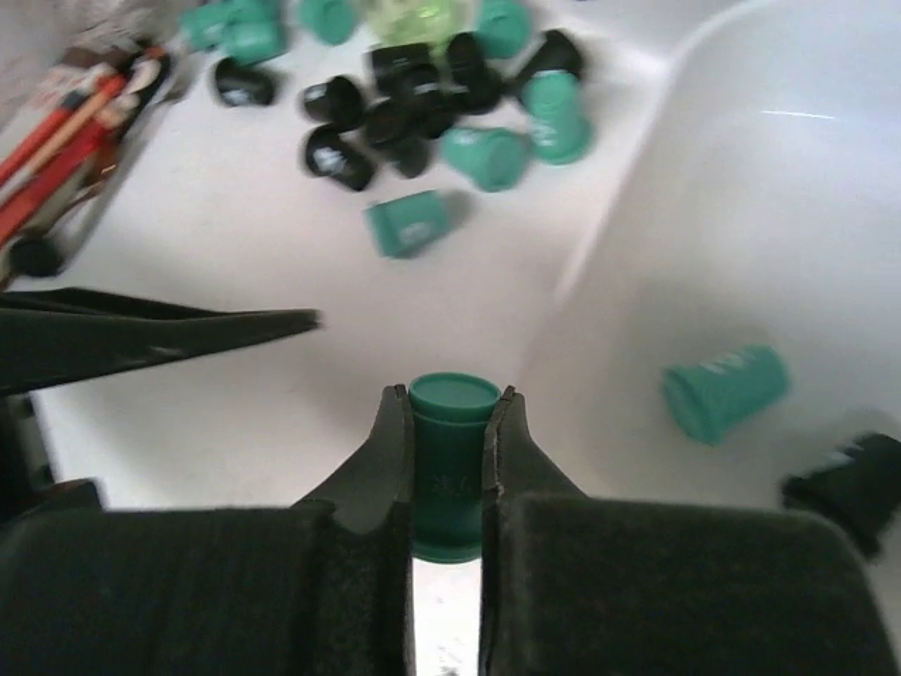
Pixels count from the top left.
> the teal capsule seen at <451, 459> less than 1 cm from the end effector fingertips
No.
> Please find the distance between the white storage basket seen at <760, 211> and the gripper's fingertips. A rough figure will do.
21 cm.
